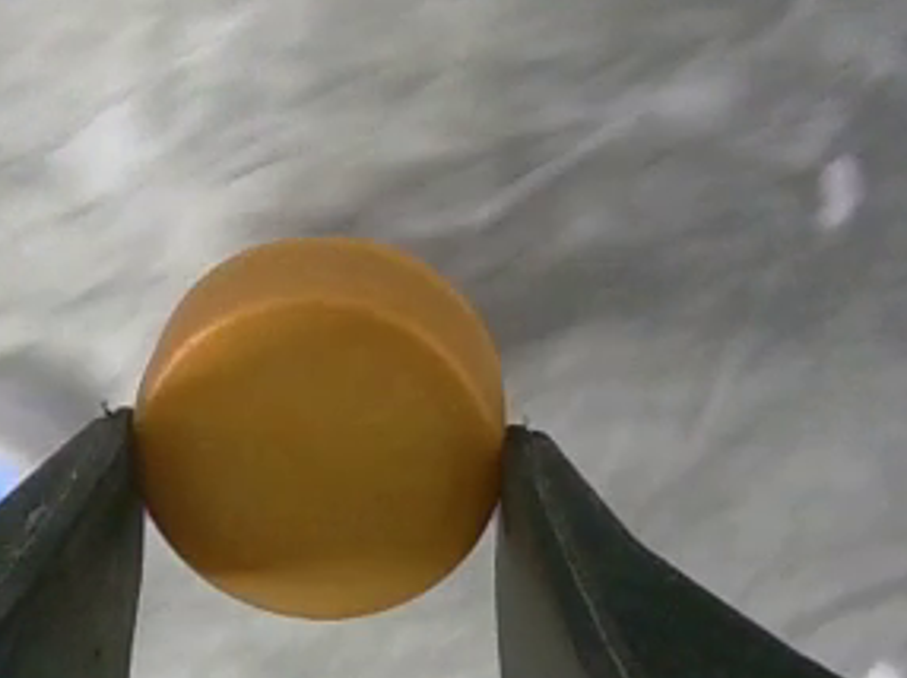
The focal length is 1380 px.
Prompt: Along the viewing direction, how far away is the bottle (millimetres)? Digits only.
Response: 186

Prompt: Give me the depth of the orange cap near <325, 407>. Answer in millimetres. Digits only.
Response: 136

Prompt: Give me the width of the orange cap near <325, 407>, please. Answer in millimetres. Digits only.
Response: 37

